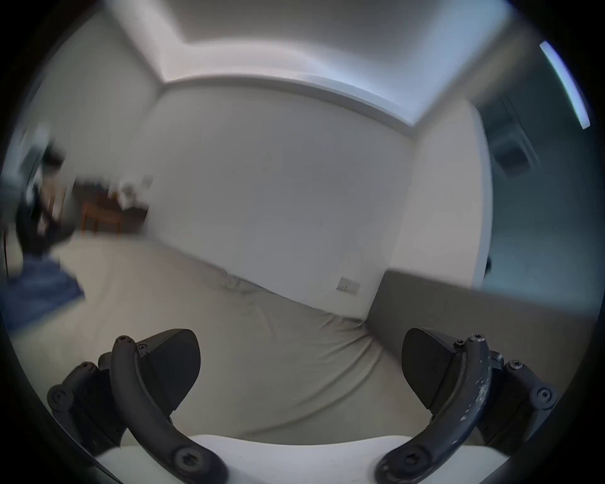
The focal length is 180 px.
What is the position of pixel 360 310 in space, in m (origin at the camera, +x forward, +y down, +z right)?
(1.359, 0.558, 0.480)

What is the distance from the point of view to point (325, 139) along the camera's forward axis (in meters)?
1.42

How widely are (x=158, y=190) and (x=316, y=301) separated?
180.6 cm

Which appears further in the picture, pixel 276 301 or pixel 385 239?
pixel 385 239

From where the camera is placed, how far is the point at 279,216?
4.525 feet

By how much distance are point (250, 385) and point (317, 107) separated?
6.714ft

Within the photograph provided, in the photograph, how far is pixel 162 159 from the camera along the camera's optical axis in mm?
1347

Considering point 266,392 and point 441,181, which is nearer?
point 266,392

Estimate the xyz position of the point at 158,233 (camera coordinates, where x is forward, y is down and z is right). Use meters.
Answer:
(1.325, -0.080, -1.348)

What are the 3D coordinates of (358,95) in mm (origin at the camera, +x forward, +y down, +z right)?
(1320, -1443, 549)

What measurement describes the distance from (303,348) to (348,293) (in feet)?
2.52

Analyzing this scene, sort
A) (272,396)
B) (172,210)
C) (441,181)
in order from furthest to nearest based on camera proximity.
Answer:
(172,210)
(441,181)
(272,396)

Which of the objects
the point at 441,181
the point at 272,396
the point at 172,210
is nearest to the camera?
the point at 272,396

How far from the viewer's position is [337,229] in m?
1.39

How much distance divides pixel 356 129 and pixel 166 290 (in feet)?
6.20

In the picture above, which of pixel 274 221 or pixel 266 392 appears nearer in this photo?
pixel 266 392

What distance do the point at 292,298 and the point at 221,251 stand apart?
678 millimetres

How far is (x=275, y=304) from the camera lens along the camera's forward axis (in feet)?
3.68

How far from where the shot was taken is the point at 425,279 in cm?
83.6

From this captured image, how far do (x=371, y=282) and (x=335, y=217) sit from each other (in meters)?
0.60

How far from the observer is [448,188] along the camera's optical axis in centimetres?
86.9

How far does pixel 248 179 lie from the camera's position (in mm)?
1381

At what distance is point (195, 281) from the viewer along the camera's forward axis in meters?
0.91
